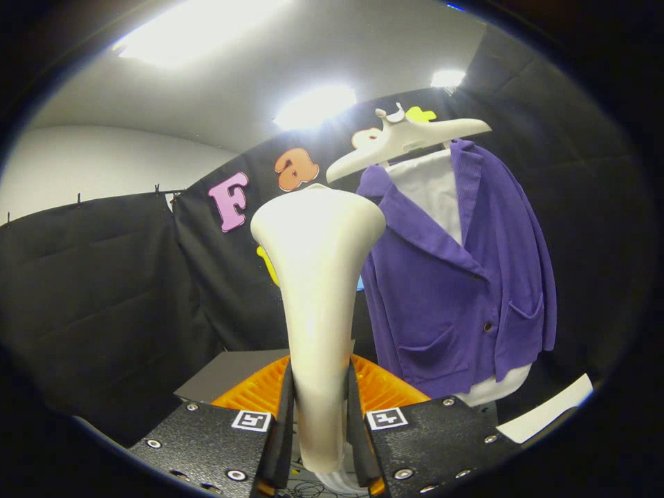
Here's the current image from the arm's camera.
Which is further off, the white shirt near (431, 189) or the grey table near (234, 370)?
grey table
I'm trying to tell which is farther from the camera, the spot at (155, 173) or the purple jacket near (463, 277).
spot at (155, 173)
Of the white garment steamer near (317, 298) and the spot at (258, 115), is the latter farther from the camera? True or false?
true
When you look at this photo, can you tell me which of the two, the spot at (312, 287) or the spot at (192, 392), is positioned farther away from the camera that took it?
spot at (192, 392)
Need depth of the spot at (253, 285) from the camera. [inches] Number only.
42.7
